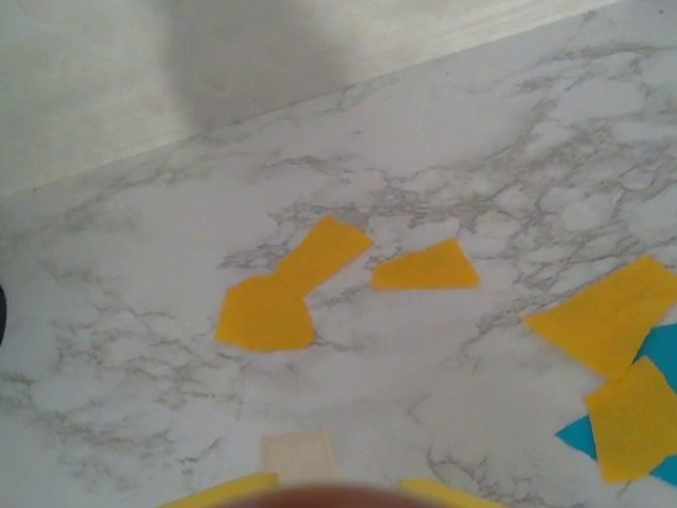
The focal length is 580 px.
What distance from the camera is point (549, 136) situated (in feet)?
1.284

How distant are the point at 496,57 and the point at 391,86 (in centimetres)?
8.6

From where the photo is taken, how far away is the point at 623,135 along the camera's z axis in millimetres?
370

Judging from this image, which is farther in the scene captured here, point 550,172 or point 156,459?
point 550,172

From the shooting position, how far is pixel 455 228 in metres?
0.372

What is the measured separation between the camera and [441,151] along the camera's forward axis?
0.419 m

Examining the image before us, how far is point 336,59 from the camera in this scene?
0.486 meters

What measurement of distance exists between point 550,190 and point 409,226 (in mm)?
92

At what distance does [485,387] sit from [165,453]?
0.644 ft

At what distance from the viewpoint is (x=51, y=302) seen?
1.553 ft

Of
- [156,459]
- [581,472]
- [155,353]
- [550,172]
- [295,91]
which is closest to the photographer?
[581,472]

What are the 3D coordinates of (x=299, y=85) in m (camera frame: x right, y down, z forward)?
(-0.034, -0.146, 0.505)

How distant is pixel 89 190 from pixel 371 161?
290 mm

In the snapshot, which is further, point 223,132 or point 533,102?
point 223,132

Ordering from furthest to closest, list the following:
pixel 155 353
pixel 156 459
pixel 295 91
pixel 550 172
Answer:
pixel 295 91 > pixel 155 353 > pixel 550 172 > pixel 156 459

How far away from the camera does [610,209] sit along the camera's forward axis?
340 mm

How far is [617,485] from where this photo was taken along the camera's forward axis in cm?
25.2

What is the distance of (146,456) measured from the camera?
349mm

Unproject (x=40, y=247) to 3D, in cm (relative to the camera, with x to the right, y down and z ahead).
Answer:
(-27.6, -0.6, 52.8)

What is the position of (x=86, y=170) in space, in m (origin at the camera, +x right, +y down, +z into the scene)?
(-0.253, -0.084, 0.579)

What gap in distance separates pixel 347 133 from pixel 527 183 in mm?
157

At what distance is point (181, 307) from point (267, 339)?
0.084 meters

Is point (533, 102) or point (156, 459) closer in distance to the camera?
point (156, 459)
